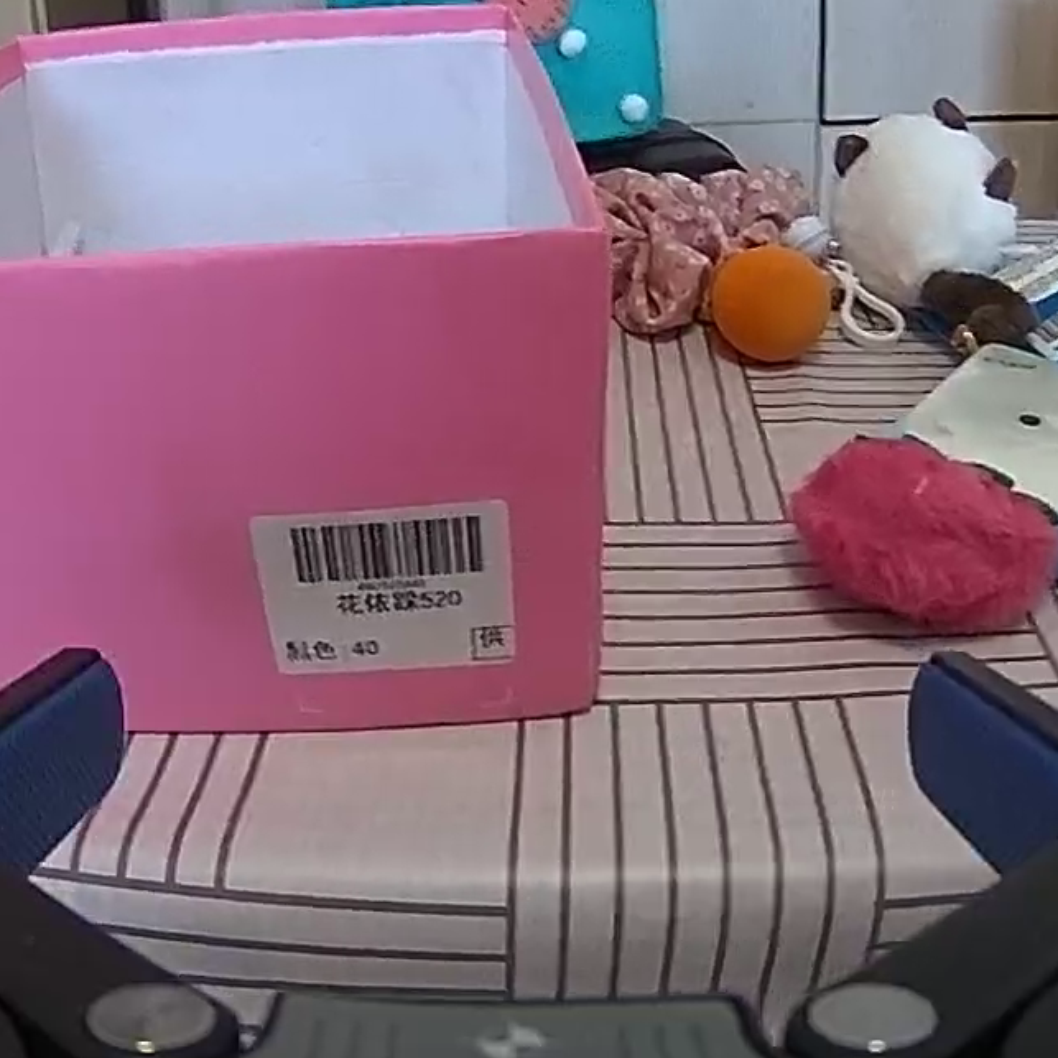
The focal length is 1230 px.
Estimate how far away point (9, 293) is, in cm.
21.5
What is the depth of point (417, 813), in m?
0.23
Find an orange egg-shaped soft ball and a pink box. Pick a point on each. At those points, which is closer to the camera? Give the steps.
Orange egg-shaped soft ball: at (765, 293), depth ≈ 40.8 cm
Pink box: at (199, 352), depth ≈ 22.4 cm
Depths: 22.4 < 40.8
Answer: pink box
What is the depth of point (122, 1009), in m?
0.06
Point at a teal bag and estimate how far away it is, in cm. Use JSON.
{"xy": [593, 25], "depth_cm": 106.9}
